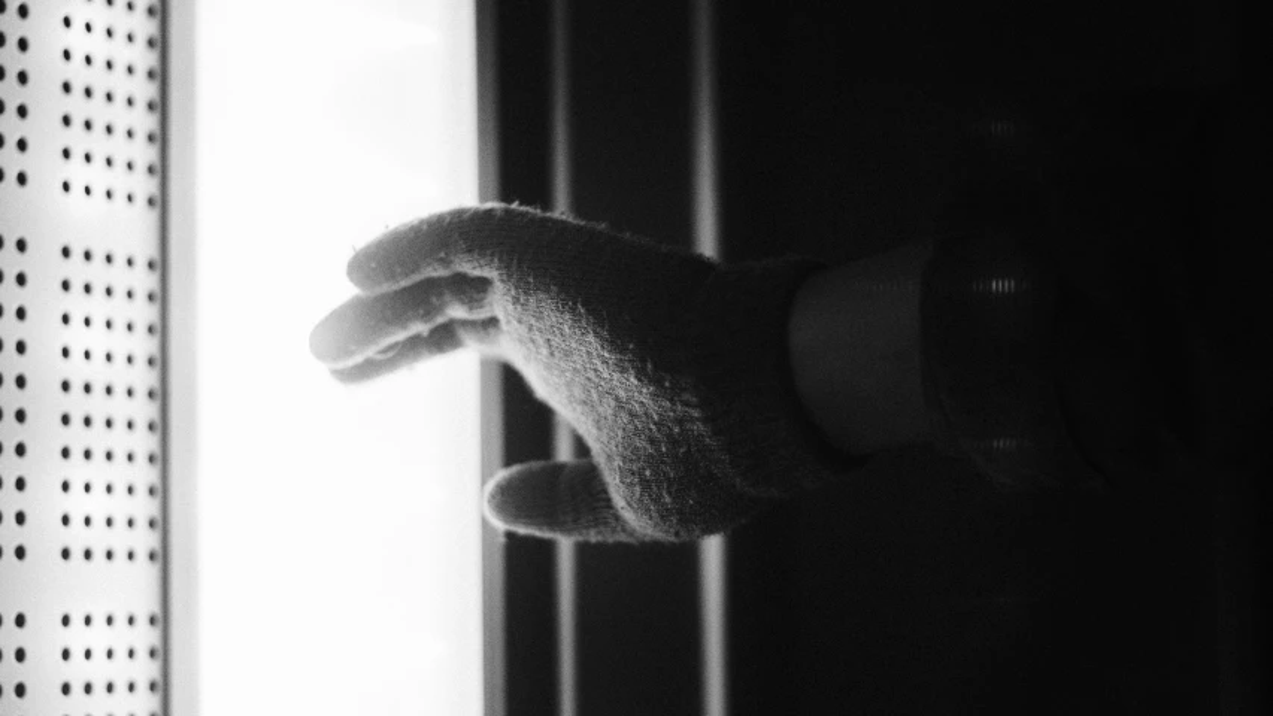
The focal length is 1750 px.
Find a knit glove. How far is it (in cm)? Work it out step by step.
Location: (597, 366)
Opposite edges: (355, 258), (839, 469)
Size in pixels = √((839 - 355)² + (469 - 258)²) = 528 px
True size ≈ 16.5 cm
Distance = focal length × true size / size in pixels = 1750 × 16.5 / 528 = 54.7 cm
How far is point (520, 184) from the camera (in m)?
0.706
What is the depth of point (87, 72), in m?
0.563
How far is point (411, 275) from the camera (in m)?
0.565
